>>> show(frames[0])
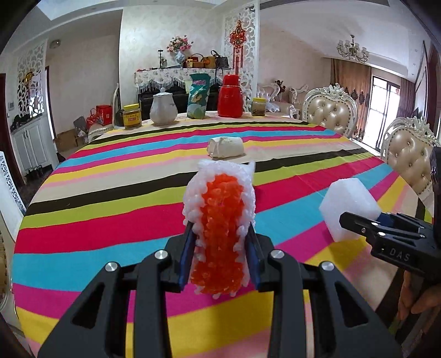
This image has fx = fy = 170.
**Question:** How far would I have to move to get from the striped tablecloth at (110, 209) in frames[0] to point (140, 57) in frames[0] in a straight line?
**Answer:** Approx. 274.8 centimeters.

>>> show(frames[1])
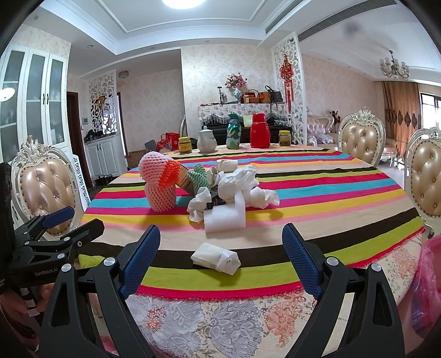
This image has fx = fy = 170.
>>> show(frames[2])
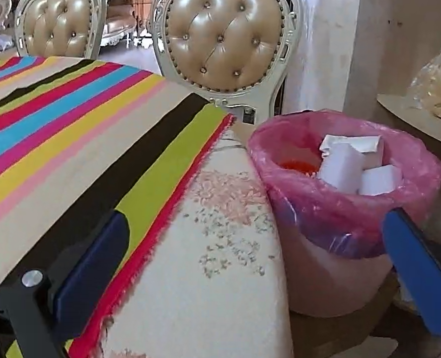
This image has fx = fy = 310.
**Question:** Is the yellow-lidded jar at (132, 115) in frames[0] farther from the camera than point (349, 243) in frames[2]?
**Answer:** Yes.

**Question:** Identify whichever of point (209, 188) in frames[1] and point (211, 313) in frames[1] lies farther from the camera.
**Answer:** Point (209, 188) in frames[1].

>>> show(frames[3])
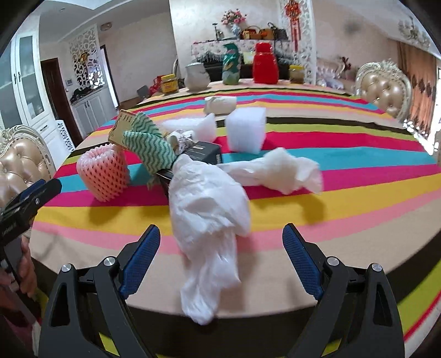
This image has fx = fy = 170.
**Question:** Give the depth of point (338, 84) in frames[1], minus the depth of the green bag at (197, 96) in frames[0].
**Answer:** 218.9 centimeters.

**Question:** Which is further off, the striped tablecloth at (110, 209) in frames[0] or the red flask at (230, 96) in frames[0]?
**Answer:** The red flask.

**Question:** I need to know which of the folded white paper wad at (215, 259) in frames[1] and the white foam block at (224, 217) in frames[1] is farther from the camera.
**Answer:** The white foam block.

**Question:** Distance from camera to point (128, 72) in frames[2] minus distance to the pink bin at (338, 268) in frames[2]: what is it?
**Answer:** Approx. 34.5 centimeters.

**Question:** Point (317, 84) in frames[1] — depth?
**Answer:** Approx. 294.6 centimeters.

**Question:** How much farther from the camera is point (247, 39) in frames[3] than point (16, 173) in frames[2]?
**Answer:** 155.1 centimeters.

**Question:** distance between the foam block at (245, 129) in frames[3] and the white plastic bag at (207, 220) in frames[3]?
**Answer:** Approx. 16.9 centimeters.

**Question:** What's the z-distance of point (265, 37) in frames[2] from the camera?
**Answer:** Approx. 95.0 centimeters.

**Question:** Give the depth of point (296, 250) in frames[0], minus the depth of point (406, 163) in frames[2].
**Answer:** -16.0 centimeters.

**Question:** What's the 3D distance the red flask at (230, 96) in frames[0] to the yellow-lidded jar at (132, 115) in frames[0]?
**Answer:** Approx. 49.6 centimeters.

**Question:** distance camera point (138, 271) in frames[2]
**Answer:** Approx. 21.9 centimeters.

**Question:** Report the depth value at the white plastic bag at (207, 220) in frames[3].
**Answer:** Approx. 11.9 centimeters.

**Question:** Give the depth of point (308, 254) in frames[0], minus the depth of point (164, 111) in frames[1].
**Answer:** -349.1 centimeters.

